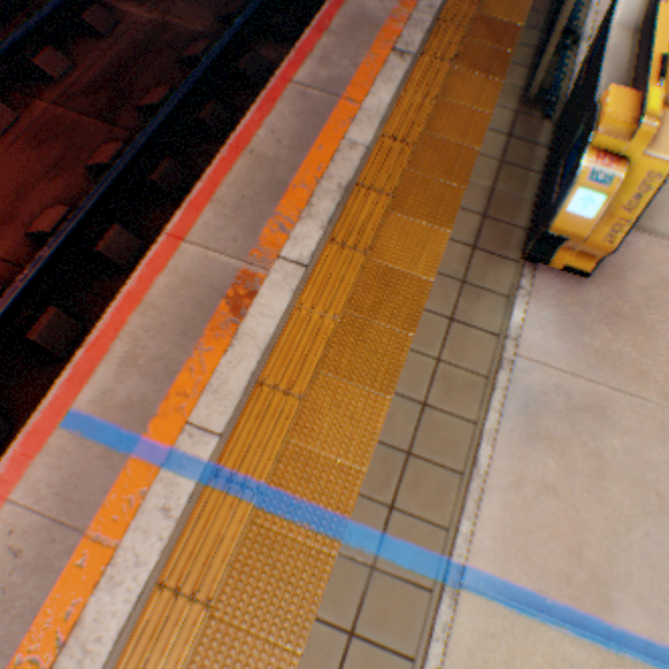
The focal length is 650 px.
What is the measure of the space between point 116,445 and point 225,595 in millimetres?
1043

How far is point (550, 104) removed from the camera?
5.66m

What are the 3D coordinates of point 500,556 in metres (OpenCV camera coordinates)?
(0.89, 1.19, 3.54)

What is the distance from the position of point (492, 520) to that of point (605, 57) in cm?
304

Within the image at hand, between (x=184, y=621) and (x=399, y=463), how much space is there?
1417 mm

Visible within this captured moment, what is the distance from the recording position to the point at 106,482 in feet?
11.7

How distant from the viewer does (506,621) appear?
337 centimetres

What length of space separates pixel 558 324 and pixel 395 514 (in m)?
1.78

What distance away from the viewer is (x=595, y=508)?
3.75m

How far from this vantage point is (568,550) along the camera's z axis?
11.8 ft

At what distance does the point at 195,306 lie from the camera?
424cm

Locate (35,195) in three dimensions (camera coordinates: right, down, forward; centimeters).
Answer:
(-293, -137, 620)

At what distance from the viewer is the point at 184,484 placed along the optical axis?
3.59 metres

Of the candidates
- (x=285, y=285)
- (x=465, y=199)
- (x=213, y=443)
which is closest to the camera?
(x=213, y=443)

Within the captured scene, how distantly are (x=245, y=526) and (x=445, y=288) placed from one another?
6.94ft

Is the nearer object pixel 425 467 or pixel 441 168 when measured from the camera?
pixel 425 467

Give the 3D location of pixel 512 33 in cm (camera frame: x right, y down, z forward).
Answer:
(175, -298, 634)

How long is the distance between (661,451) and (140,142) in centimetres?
517

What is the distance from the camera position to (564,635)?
3362 millimetres

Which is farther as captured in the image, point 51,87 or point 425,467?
point 51,87

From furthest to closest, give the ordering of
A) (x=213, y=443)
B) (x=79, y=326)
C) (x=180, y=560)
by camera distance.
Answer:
1. (x=79, y=326)
2. (x=213, y=443)
3. (x=180, y=560)

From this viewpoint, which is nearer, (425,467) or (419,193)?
(425,467)

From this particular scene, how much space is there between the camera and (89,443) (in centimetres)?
366
